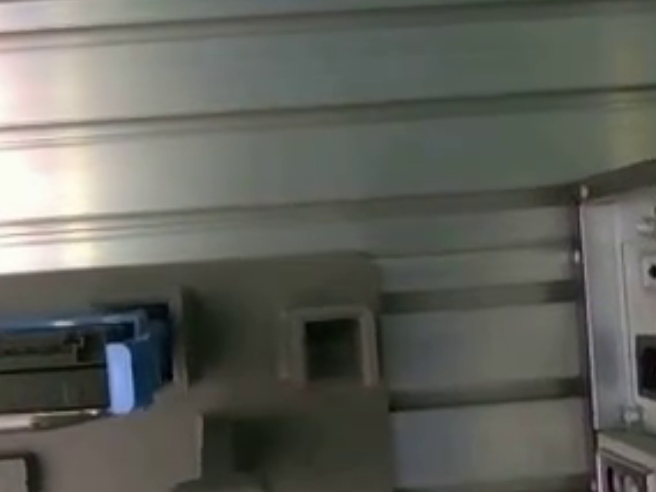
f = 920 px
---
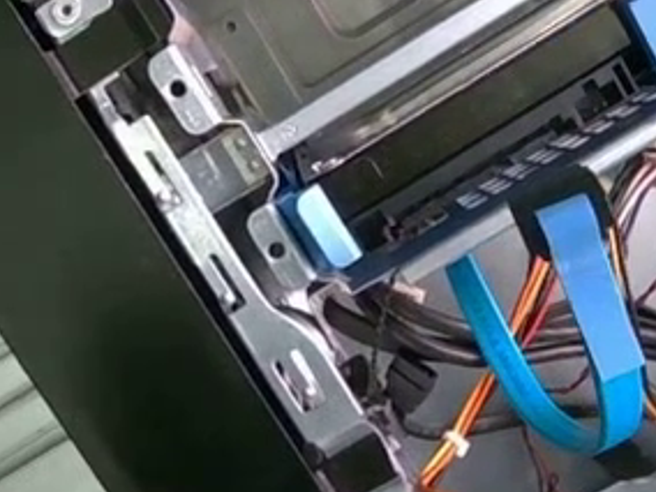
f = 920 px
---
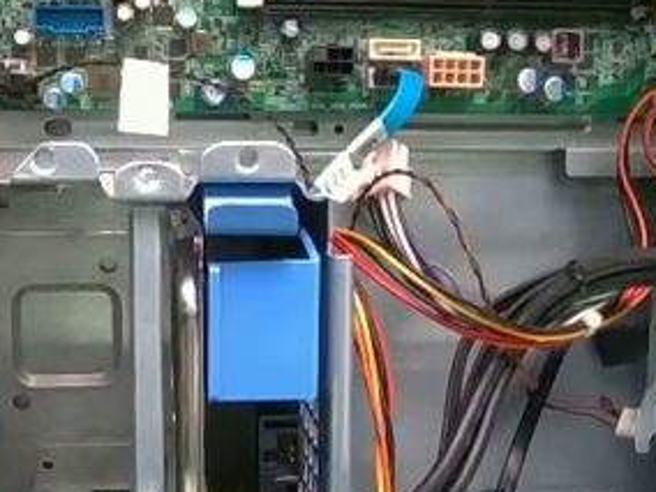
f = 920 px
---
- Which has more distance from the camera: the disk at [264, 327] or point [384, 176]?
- Point [384, 176] sits farther back.
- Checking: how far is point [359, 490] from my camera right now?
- About 13.6 in.
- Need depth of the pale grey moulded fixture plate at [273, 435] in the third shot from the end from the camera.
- Depth: 14.4 in.
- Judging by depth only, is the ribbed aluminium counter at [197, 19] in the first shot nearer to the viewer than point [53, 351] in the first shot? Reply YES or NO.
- NO.
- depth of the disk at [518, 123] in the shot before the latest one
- I'd estimate 7.3 in.
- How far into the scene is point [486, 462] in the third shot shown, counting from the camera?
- 13.9 in from the camera.
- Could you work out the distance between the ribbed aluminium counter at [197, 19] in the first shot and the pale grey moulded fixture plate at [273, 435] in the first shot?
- I'd say 6.8 in.
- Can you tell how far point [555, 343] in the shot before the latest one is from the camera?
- 11.6 in.
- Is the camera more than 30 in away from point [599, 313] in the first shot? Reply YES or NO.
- NO.
